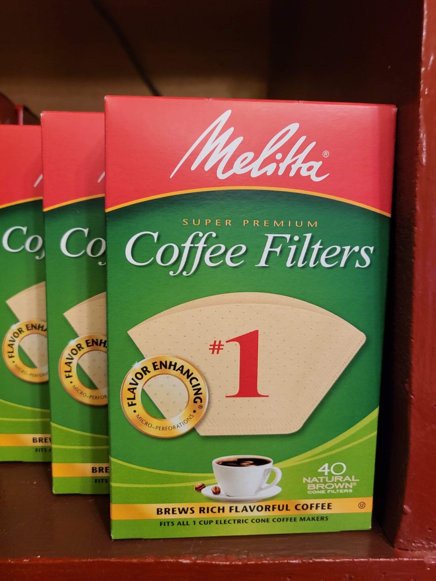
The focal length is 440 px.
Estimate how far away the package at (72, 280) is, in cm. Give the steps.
Opposite edges: (72, 113), (79, 494)
True size: about 14.6 cm
Size in pixels = sqrt((79 - 72)^2 + (494 - 113)^2) = 381 px
Depth = focal length * true size / size in pixels = 440 * 14.6 / 381 = 16.9 cm
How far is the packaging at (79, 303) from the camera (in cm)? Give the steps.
Opposite edges: (72, 111), (79, 493)
True size: about 14.6 cm
Size in pixels = sqrt((79 - 72)^2 + (493 - 111)^2) = 382 px
Depth = focal length * true size / size in pixels = 440 * 14.6 / 382 = 16.8 cm
